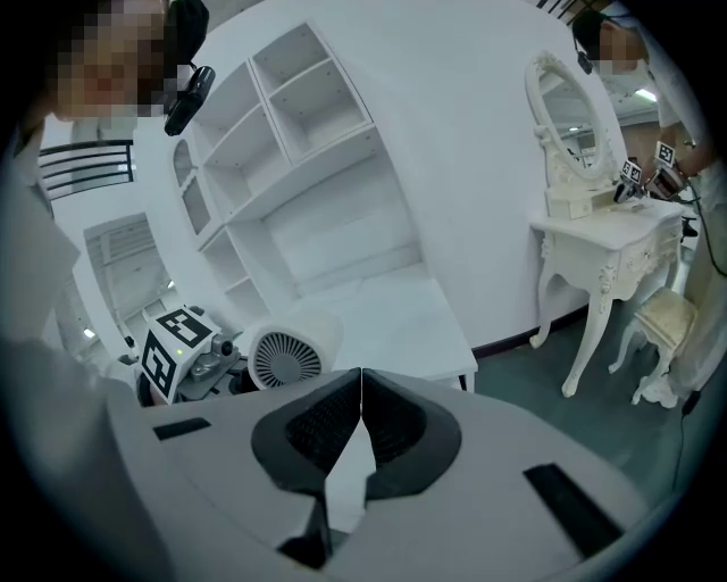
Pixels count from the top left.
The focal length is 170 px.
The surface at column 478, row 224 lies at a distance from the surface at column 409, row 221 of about 12.4 inches.
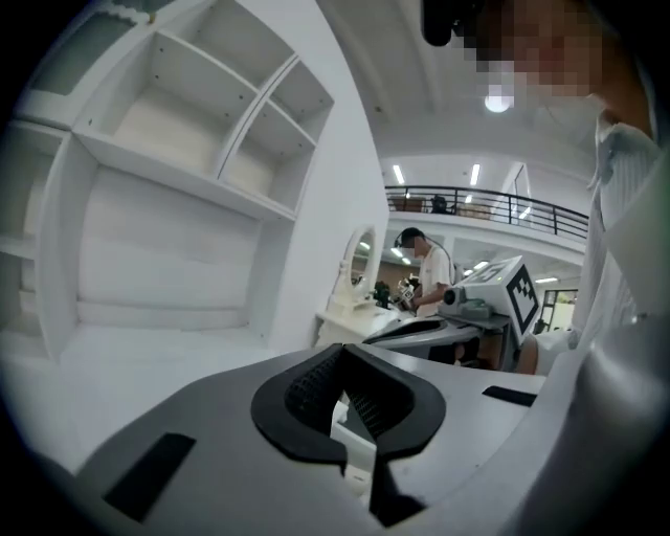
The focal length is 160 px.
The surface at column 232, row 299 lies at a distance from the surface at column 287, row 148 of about 28.2 inches.
